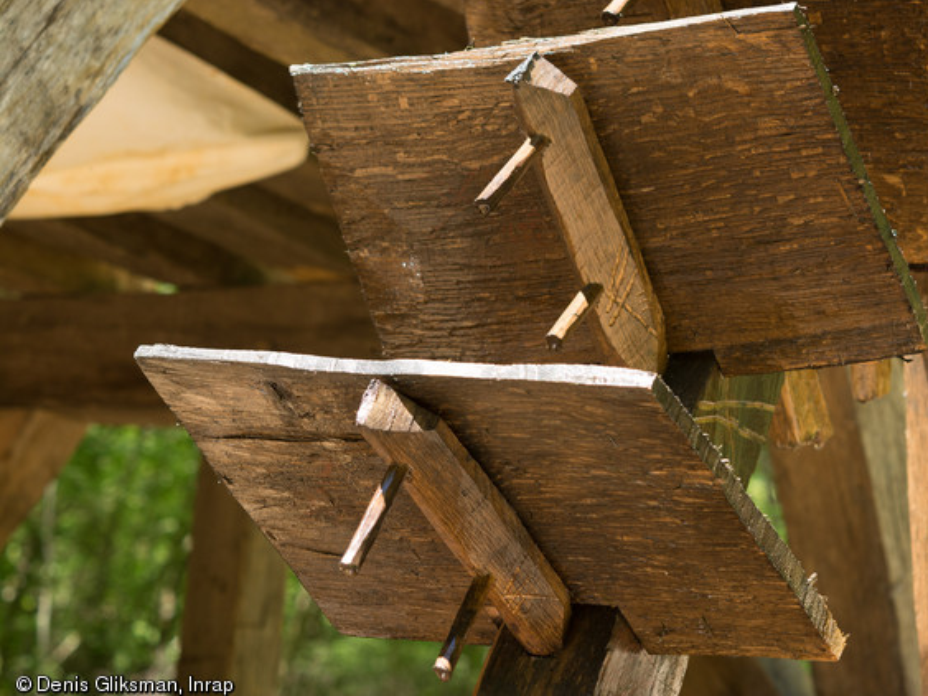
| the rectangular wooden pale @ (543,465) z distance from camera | 1499 mm |
